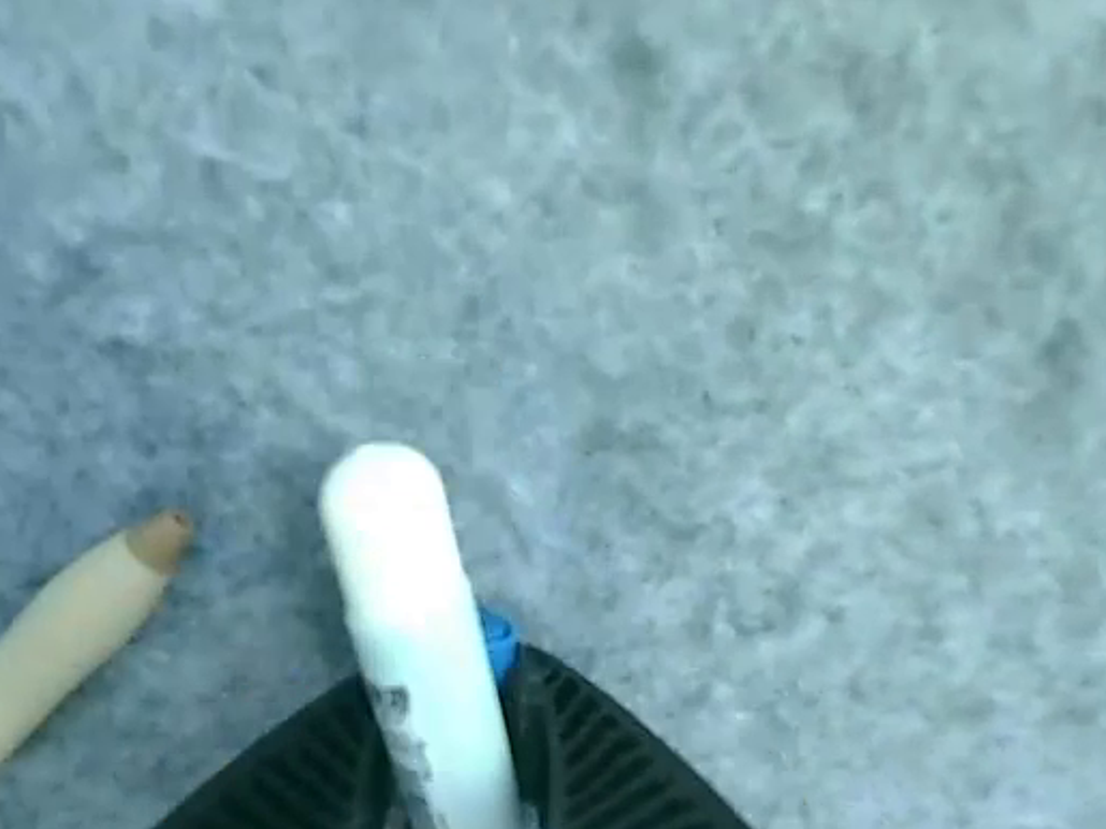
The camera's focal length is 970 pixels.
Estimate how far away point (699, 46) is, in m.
0.096
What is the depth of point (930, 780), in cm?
12.7
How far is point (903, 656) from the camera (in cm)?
12.1
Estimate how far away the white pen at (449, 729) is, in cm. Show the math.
True span ≈ 1.3 cm
Edges: (387, 748), (500, 715)
Span in pixels = sqrt((500 - 387)^2 + (748 - 715)^2) = 118 px
Distance = focal length * true span / span in pixels = 970 * 1.3 / 118 = 10.7 cm
